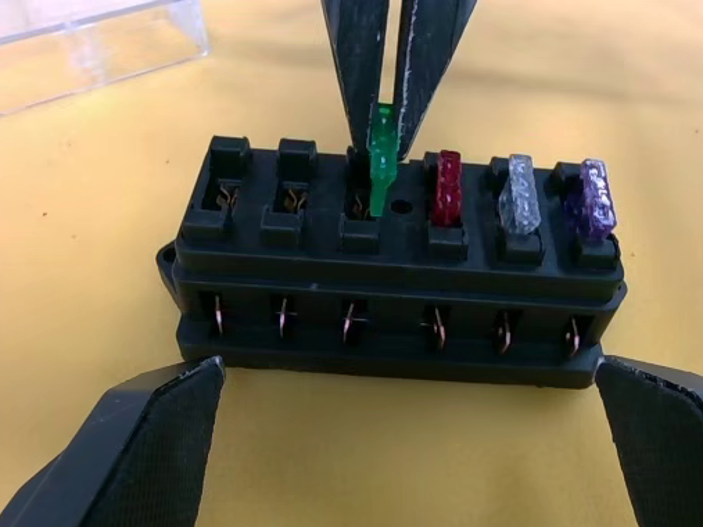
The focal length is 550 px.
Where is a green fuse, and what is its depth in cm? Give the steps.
Position in the image: (383, 140)
Edge pixels: (383, 103), (383, 210)
Size in pixels = 210 − 103 = 107 px
Physical size ≈ 2.0 cm
Depth = focal length × physical size / size in pixels = 550 × 2.0 / 107 = 10.3 cm
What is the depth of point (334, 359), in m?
0.12
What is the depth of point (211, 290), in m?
0.11
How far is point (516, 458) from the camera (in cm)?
11.2
